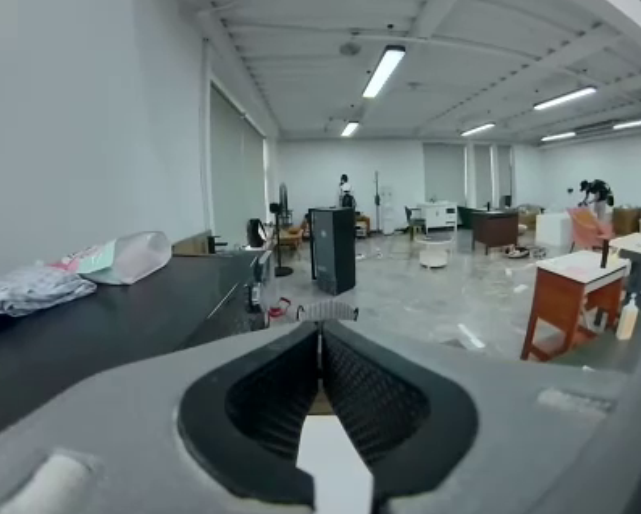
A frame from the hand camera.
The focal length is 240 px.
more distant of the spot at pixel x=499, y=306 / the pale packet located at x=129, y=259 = spot at pixel x=499, y=306
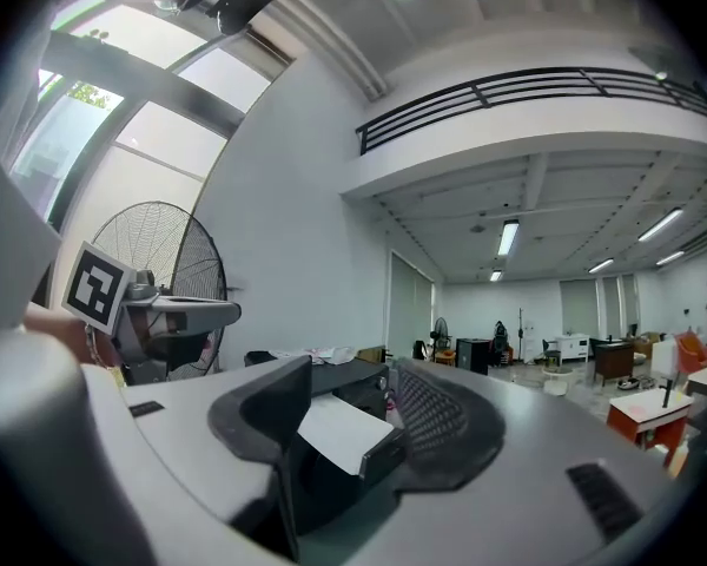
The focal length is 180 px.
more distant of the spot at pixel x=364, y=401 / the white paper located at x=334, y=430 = spot at pixel x=364, y=401
